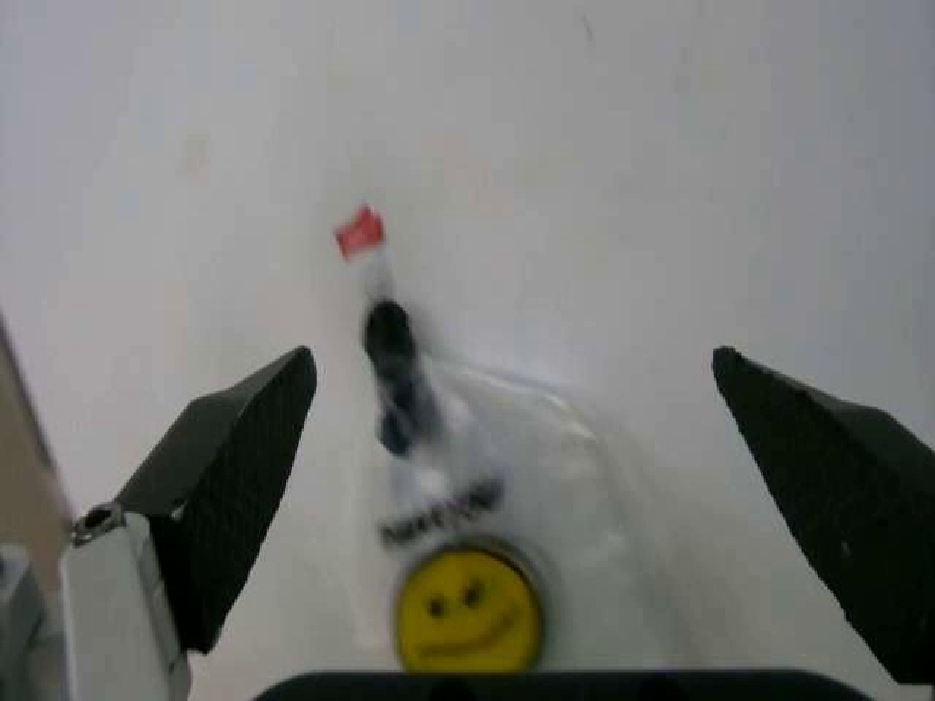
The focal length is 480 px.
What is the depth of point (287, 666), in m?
0.613
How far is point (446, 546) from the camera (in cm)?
46.0
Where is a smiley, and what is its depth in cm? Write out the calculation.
Pixel: (469, 609)
Opposite edges: (396, 608), (541, 608)
Size in pixels = 541 - 396 = 145 px
Real size: about 14.5 cm
Distance = focal length * real size / size in pixels = 480 * 14.5 / 145 = 48.0 cm
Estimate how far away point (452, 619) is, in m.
0.457
